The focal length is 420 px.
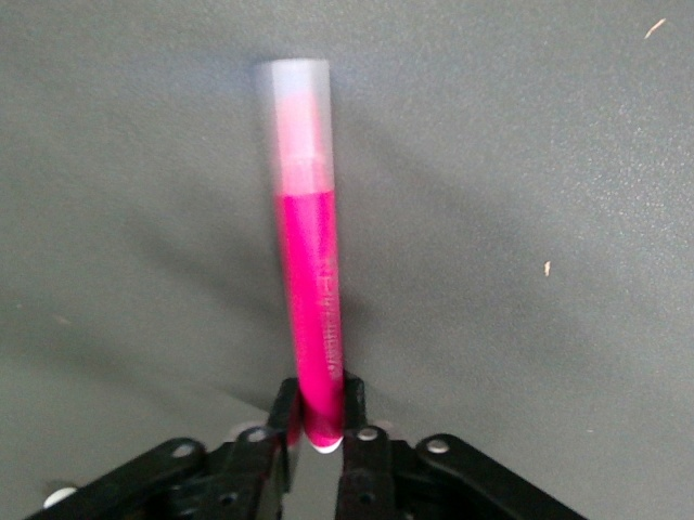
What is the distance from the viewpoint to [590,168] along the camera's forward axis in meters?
0.127

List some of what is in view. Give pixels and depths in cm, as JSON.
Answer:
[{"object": "magenta-pink marker", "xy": [310, 314], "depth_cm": 13.3}]

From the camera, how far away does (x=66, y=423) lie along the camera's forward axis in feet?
0.555

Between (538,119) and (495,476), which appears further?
(538,119)

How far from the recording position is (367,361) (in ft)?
0.506

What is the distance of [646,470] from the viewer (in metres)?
0.170

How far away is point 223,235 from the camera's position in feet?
0.452

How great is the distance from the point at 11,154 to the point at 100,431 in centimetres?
11.1

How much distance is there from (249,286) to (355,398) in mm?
53

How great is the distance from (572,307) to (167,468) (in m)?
0.133

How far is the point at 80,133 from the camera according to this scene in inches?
5.00

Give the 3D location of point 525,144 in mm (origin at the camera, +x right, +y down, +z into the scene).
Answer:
(52, -36, 125)

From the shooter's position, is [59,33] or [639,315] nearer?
[59,33]

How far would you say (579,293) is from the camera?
14.2 cm

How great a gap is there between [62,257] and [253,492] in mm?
108

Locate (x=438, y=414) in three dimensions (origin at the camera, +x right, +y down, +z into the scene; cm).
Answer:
(3.4, 5.8, 16.2)

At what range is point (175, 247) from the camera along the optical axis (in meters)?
0.140

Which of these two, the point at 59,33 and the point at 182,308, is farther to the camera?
the point at 182,308
